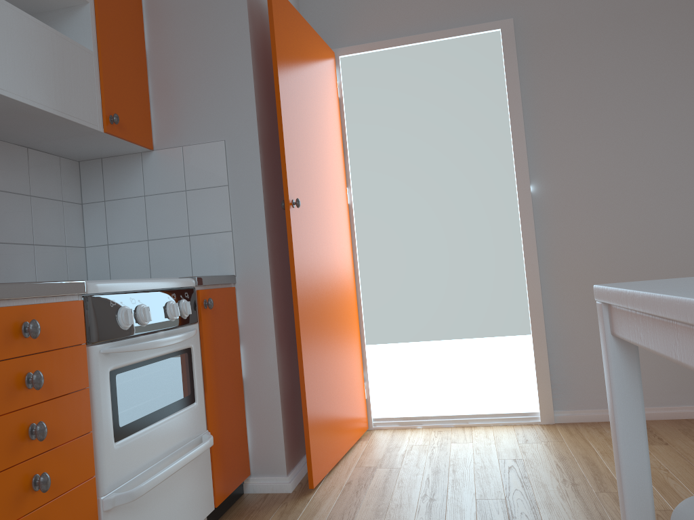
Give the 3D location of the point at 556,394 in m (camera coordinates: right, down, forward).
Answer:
(1.14, 0.71, 3.00)

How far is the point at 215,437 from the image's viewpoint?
2088 millimetres

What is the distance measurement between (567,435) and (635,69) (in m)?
1.80

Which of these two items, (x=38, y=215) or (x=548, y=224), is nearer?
(x=38, y=215)

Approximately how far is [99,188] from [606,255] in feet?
7.88

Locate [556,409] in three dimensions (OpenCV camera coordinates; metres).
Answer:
(1.14, 0.78, 3.00)

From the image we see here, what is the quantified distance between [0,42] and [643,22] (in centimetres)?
283

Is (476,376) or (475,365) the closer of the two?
(476,376)

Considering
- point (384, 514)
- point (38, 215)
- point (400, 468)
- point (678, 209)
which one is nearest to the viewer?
point (384, 514)

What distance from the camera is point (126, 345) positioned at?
1.55 meters

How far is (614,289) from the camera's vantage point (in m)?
0.77

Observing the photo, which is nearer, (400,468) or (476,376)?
(400,468)

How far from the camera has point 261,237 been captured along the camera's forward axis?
2398mm

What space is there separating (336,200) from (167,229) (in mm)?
888

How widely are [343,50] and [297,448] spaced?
207 cm

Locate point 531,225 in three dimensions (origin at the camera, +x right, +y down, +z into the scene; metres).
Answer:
(1.02, -0.14, 3.02)

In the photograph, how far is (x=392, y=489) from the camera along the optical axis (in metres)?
2.27

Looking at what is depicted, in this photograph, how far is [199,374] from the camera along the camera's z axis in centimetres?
202

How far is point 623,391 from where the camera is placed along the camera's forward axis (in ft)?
2.77

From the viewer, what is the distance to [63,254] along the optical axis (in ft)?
7.96

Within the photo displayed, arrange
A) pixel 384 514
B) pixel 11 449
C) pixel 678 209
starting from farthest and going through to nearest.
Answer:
pixel 678 209 > pixel 384 514 > pixel 11 449

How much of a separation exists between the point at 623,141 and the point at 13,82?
105 inches

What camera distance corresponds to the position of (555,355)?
301cm
